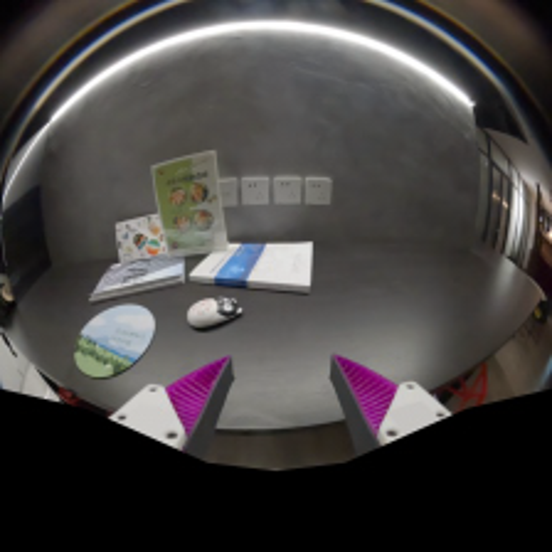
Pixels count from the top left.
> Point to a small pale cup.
Can't see any small pale cup.
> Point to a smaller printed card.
(141,237)
